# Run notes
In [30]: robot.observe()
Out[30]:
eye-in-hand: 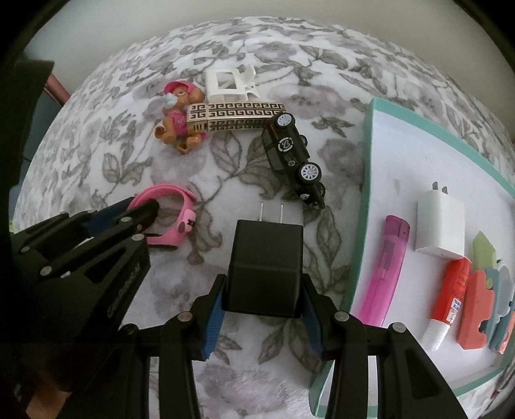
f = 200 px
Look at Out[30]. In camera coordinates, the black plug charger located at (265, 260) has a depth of 9.9 cm.
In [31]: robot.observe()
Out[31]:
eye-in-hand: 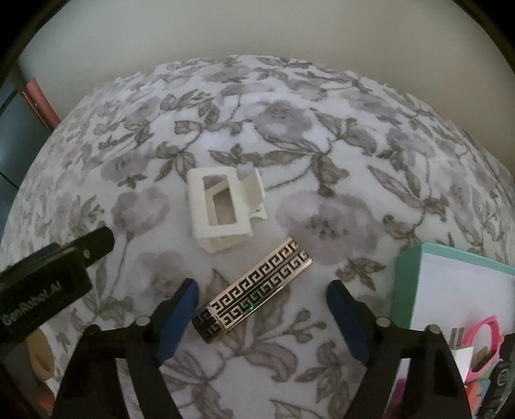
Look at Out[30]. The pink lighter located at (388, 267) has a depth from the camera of 10.8 cm.
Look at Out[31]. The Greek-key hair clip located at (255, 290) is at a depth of 11.1 cm.
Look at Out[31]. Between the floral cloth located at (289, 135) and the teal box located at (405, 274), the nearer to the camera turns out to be the teal box.
